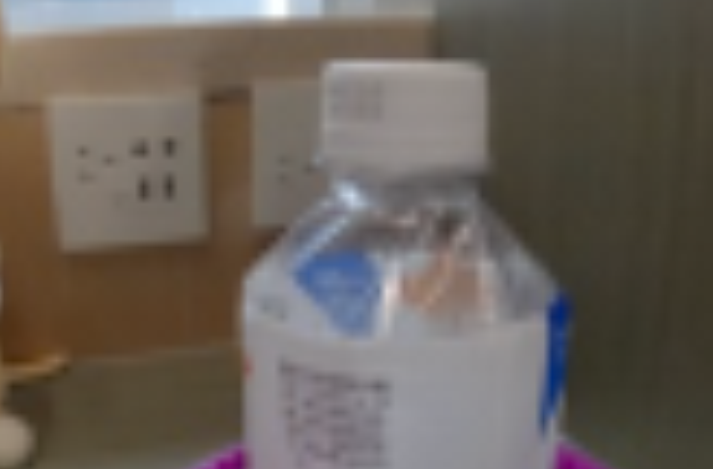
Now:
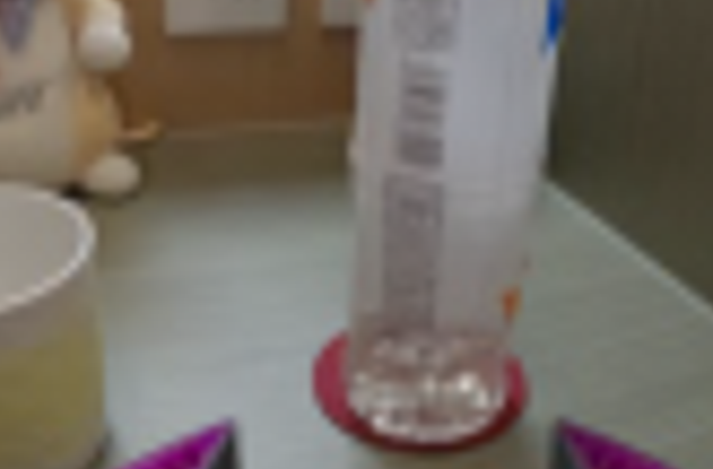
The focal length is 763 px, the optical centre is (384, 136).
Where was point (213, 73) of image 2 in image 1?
[123, 292]
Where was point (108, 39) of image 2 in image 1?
out of view
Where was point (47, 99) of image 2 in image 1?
out of view
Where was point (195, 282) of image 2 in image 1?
out of view
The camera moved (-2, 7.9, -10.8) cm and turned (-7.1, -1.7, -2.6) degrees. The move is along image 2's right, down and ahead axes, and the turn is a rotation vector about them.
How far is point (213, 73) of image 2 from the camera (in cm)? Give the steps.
Match in image 1: (123, 292)
Lens distortion: too large to triangulate
Depth by eye ≈ 54.9 cm
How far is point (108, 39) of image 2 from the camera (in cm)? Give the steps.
Match in image 1: out of view, so can't triangulate
Depth by eye ≈ 42.3 cm
